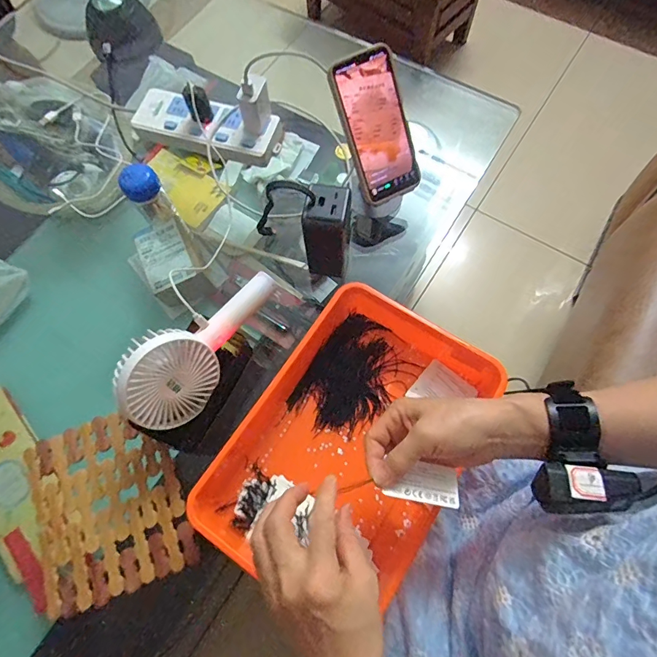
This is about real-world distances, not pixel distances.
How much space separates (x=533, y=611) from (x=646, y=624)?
0.373 ft

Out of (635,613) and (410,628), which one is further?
(410,628)

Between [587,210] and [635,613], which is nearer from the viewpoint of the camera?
[635,613]

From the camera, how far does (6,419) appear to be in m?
0.678

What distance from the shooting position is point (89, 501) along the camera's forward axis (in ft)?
1.573

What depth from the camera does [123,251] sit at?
0.799 meters

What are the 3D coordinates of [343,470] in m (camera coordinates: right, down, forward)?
(0.017, 0.163, 0.477)

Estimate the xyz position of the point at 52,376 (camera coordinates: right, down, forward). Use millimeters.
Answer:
(-476, 83, 715)

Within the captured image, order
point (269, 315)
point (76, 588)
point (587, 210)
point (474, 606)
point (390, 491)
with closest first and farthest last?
1. point (390, 491)
2. point (474, 606)
3. point (76, 588)
4. point (269, 315)
5. point (587, 210)

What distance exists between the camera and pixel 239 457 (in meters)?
0.477

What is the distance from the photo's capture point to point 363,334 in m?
0.519

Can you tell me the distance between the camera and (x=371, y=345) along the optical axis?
518 millimetres

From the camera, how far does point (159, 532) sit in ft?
1.527

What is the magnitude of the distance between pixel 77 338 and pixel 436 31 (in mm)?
1497

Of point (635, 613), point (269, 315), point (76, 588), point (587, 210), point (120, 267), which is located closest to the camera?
point (635, 613)

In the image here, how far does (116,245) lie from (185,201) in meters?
0.157

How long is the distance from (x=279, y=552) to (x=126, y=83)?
97.7 centimetres

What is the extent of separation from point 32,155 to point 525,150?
125.0cm

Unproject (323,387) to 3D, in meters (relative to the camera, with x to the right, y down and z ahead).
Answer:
(-0.006, 0.072, 0.509)

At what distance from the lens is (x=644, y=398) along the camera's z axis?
1.122ft

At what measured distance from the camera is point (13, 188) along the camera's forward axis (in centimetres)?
76.4

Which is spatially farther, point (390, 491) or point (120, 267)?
point (120, 267)

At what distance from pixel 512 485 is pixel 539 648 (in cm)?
20.3
